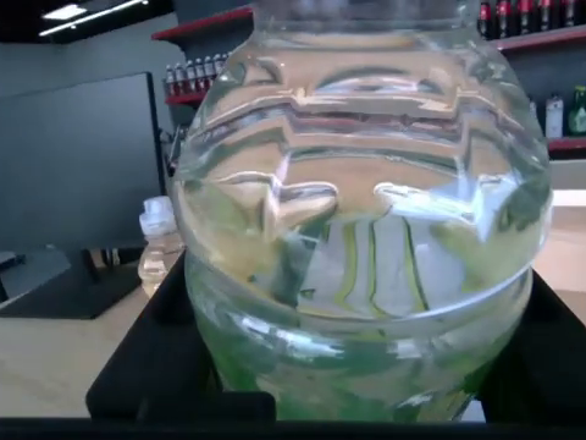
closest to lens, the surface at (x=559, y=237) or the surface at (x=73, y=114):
The surface at (x=559, y=237).
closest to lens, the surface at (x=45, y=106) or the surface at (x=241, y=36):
The surface at (x=45, y=106).
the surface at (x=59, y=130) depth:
74.2 cm.
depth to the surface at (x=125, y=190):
70.0 cm.
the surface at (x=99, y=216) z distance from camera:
74.3 cm.
